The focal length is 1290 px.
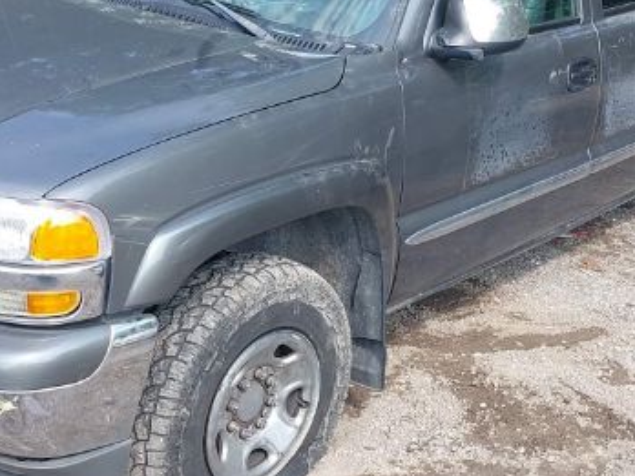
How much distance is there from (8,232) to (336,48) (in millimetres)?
1250

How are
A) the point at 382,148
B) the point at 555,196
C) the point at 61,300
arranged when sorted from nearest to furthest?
the point at 61,300 < the point at 382,148 < the point at 555,196

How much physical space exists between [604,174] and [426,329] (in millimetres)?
935

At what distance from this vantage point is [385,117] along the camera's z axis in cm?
383

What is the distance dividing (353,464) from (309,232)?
80cm

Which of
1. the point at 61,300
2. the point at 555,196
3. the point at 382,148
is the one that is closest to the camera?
the point at 61,300

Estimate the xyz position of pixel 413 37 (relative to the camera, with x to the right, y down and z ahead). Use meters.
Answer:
(0.30, -0.62, 3.94)

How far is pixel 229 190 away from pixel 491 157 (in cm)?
131

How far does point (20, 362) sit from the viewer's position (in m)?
3.06

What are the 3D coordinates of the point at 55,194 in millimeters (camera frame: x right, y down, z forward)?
(-620, -104, 3047)

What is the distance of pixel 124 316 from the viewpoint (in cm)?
321

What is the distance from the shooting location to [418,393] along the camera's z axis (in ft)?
15.2

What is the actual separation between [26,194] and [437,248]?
1.65m

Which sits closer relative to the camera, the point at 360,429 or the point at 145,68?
the point at 145,68

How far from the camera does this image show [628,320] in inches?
213

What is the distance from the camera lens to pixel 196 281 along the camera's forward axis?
3444 mm

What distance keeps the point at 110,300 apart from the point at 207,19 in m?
1.19

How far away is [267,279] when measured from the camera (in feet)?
11.6

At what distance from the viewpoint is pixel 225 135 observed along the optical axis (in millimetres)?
3356

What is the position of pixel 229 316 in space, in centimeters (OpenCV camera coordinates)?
(-23, 20, 341)

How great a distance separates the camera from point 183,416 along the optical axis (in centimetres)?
339

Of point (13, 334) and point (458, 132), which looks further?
point (458, 132)
